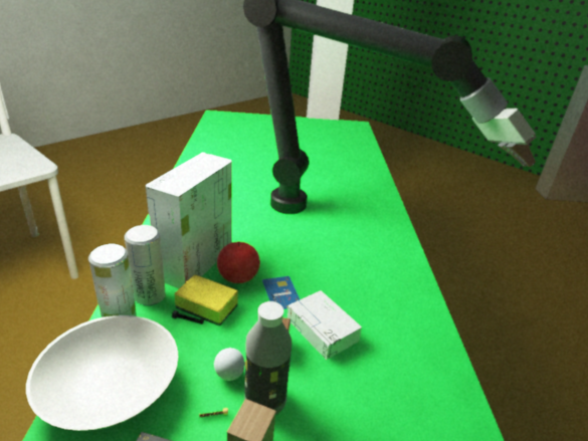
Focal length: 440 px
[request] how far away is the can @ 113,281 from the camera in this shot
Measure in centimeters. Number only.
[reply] 64.8
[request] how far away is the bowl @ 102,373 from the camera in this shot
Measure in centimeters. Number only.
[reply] 62.8
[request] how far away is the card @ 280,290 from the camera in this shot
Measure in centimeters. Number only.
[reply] 80.8
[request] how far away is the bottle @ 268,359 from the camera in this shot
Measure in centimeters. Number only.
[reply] 53.2
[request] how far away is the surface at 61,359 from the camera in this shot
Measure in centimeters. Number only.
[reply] 62.0
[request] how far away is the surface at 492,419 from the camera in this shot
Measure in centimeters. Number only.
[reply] 61.3
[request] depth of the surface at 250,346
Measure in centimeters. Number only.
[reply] 54.0
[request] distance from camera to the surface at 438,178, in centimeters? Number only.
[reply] 271.2
